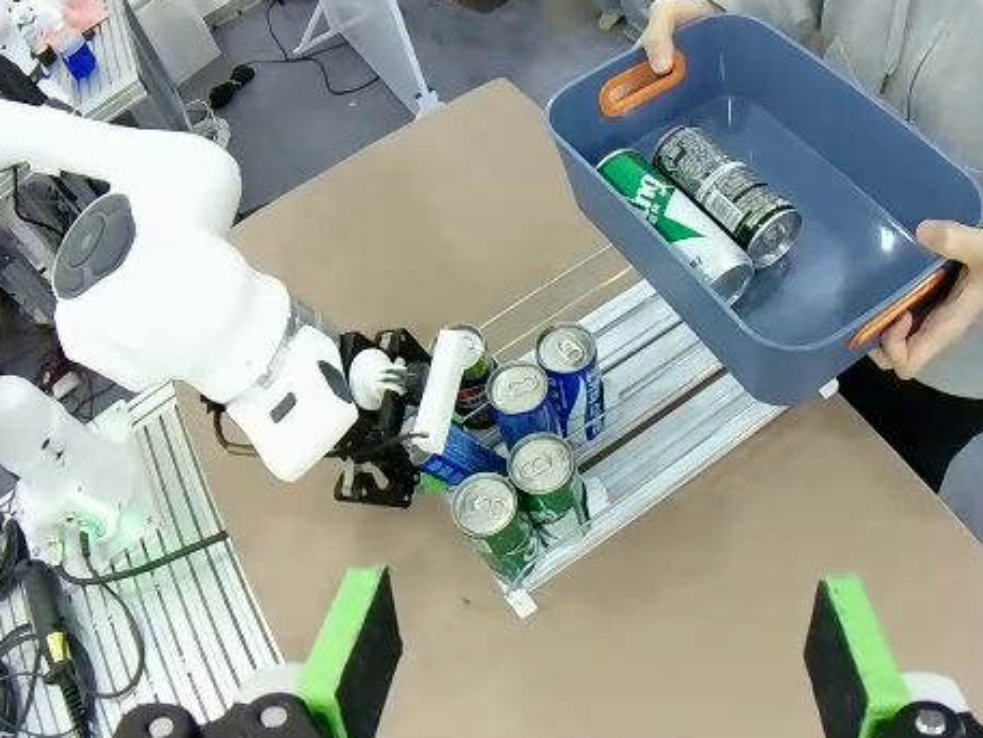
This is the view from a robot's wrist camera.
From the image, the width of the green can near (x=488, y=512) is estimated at 4.5 cm.
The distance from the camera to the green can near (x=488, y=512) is 57.8 cm.
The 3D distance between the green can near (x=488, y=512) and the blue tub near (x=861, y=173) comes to 37.5 cm.
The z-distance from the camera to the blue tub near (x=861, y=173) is 52.8 cm.
